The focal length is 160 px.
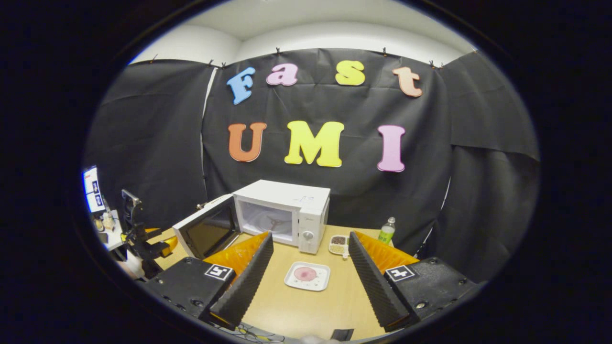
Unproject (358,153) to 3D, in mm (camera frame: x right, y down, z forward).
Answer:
(294, -151, 853)

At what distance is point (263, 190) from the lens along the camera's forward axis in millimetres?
714

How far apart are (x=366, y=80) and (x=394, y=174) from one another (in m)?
0.71

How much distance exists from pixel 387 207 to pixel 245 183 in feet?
3.28

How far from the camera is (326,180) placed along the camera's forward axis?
3.065ft

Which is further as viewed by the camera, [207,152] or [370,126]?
[207,152]

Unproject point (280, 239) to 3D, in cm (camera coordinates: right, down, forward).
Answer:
(-12.5, 32.8, 62.9)

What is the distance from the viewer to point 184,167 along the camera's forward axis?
2.560ft

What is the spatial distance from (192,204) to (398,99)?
1.57 meters

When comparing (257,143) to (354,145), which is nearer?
(354,145)

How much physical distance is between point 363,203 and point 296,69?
1133mm

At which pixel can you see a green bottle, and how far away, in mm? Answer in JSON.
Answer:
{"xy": [386, 230], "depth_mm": 538}

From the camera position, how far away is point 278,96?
2.906 feet

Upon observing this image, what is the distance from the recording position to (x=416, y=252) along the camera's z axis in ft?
2.74

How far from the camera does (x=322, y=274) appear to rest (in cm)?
45.7

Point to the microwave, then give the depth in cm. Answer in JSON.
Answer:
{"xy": [292, 203], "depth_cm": 58.8}

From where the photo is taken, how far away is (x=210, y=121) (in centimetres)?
97.9

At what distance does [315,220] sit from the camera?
1.729 ft

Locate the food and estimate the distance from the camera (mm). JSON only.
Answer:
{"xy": [305, 274], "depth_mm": 460}

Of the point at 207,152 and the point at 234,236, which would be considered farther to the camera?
the point at 207,152
